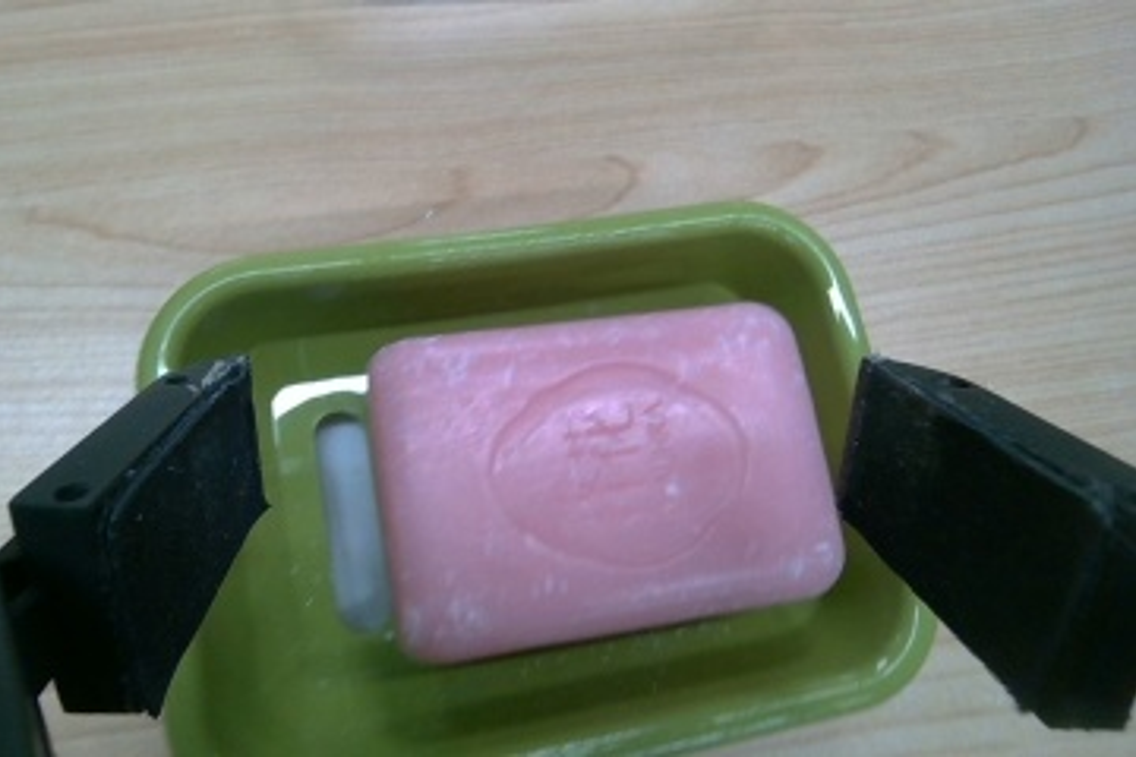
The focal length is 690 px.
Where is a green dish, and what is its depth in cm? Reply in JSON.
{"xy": [291, 686], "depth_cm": 12.4}
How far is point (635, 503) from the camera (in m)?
0.107
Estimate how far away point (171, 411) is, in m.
0.078
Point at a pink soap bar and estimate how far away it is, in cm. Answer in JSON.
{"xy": [604, 465], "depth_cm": 10.9}
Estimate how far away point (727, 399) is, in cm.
11.2
